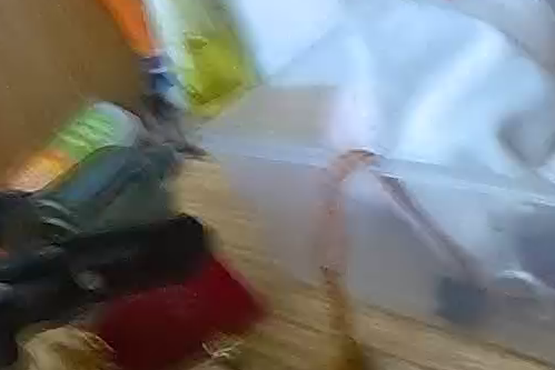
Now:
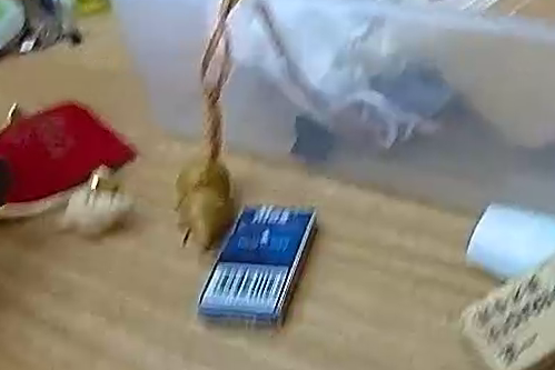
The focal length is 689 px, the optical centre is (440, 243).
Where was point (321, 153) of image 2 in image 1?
[472, 318]
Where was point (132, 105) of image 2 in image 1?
[259, 247]
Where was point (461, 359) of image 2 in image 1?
out of view
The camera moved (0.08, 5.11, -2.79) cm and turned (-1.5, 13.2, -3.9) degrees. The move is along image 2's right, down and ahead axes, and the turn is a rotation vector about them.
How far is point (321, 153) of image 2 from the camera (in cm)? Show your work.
In image 1: (472, 318)
Lens distortion: small
With the camera's turn undone = (472, 318) rotated by (1.5, -13.2, 3.9) degrees = (307, 297)
Shift in y = 297 - 153 = 144 px
Pixels from centre = 297 - 243 = 54 px
Depth = (focal length * move down - pixels from centre * move ahead) / shift = (689 * 5.11 - 54 * (-2.79)) / 144 = (3520.79 - (-150.66)) / 144 = 3671.45 / 144 = 25.5 cm
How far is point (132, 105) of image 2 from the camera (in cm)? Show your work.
In image 1: (259, 247)
Lens distortion: too large to triangulate
Depth by eye: about 30.8 cm
